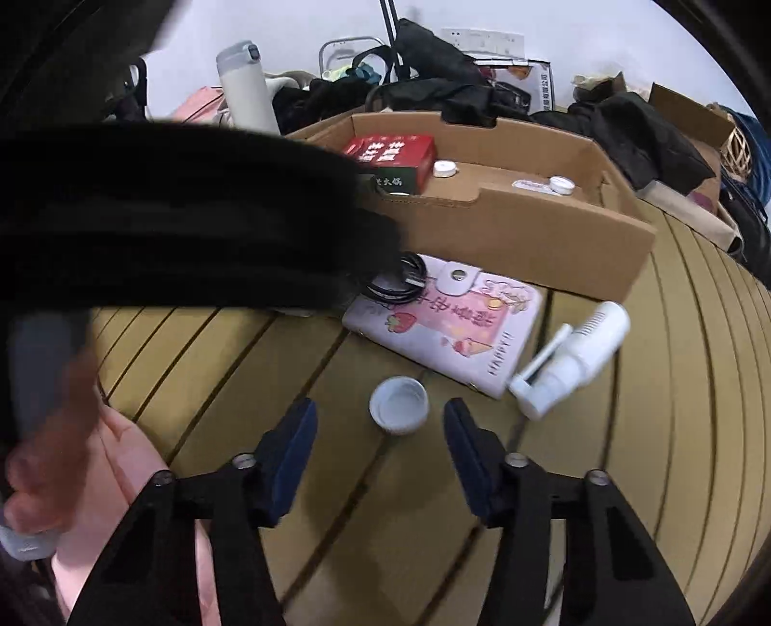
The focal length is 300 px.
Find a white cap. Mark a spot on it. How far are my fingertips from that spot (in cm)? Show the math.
Where the fingertips would meet: pixel (383, 408), depth: about 12.9 cm
White cap: pixel (399, 403), depth: about 14.3 cm
Forward = object depth - fingertip depth = 14.3 - 12.9 = 1.4 cm
Right of the fingertips: about 0.8 cm
Down from the fingertips: about 0.1 cm
Total distance = sqrt(forward^2 + right^2 + down^2) = sqrt(1.4^2 + 0.8^2 + 0.1^2) = 1.6 cm
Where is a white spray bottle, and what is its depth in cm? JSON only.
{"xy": [574, 352], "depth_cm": 13.1}
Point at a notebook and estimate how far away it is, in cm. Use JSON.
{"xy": [463, 332], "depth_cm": 15.4}
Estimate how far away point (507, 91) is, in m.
0.541
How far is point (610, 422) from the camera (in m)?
0.126
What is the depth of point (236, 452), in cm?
14.6
